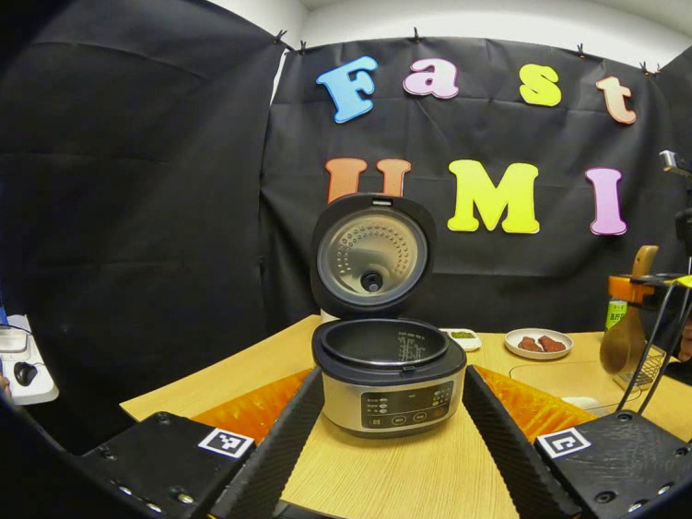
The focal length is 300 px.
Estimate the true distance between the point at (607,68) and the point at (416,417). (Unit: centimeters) 151.2 centimeters.
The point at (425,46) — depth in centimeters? 86.7 centimeters.
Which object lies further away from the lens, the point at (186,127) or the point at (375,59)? The point at (375,59).
